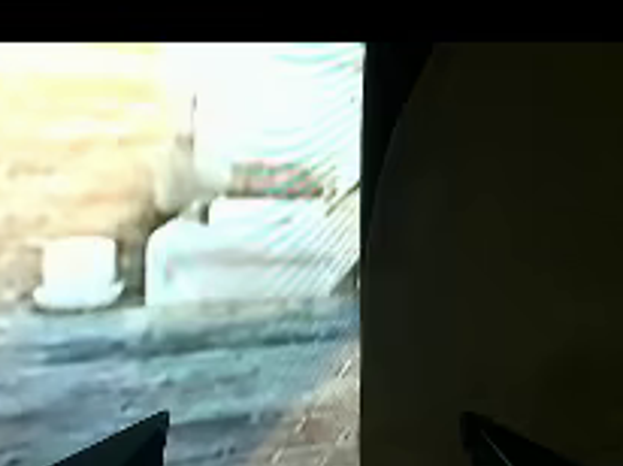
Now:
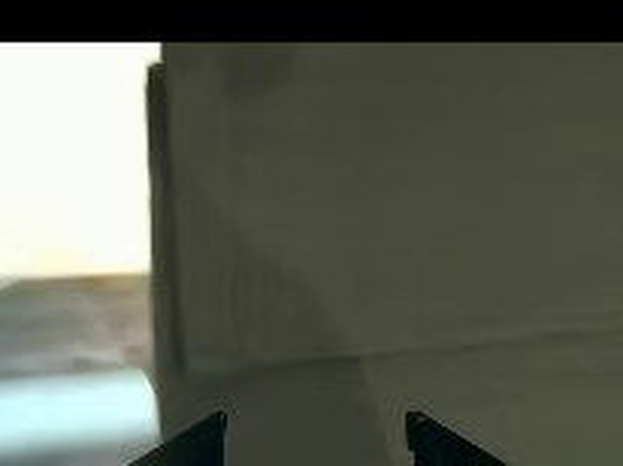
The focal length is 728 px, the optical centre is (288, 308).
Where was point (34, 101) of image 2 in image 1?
out of view
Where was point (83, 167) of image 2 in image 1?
out of view
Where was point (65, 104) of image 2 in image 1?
out of view
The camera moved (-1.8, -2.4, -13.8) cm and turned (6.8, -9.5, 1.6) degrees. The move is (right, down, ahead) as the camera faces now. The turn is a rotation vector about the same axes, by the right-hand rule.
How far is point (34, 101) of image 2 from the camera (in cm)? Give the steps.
Same point in image 1: out of view, so can't triangulate
Estimated depth ~ 26.2 cm
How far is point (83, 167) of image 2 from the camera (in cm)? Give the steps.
Same point in image 1: out of view, so can't triangulate
Estimated depth ~ 27.2 cm
